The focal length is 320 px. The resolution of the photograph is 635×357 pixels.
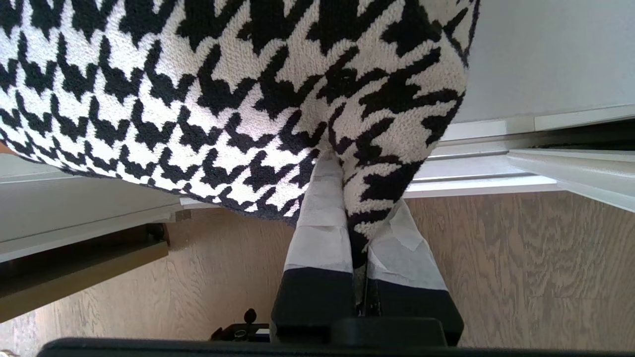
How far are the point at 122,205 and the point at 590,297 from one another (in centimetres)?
93.5

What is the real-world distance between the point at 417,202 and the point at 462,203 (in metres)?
0.09

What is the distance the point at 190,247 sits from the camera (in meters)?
0.88

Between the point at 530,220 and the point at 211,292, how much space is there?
787 millimetres

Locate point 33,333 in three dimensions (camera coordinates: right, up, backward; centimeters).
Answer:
(-104.3, -57.1, -116.0)

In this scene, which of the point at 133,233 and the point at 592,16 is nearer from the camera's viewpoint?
the point at 592,16

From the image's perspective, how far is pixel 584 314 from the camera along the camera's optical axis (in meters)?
0.60

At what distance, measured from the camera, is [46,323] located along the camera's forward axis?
3.701 ft

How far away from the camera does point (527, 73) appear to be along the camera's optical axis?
135 mm

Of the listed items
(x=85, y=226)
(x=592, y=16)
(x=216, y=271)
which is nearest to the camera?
(x=592, y=16)

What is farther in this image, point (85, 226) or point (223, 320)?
point (223, 320)

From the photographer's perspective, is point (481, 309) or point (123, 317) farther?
point (123, 317)

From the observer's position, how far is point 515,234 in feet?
2.04

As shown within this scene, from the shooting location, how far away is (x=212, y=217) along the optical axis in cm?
84.6

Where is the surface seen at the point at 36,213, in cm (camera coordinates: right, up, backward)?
(-45.5, -5.8, -51.1)

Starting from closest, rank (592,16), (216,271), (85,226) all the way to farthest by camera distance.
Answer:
(592,16)
(85,226)
(216,271)

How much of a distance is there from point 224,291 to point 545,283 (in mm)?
747

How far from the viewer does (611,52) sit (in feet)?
0.41

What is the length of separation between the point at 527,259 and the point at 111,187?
0.83m

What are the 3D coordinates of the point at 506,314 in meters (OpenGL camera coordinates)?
(0.381, -0.278, -0.644)

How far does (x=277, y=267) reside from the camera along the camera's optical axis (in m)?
0.80

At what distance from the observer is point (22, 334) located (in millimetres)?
1184

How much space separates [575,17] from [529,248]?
2.011ft
